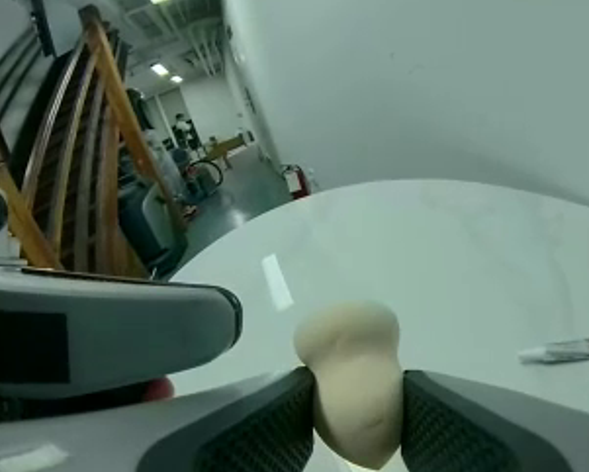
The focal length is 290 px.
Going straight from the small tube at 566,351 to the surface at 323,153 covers 1.323 m.
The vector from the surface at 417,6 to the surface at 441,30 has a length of 0.070 m.
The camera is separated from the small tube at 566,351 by 0.141 m.
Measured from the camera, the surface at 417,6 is 0.395 m away.
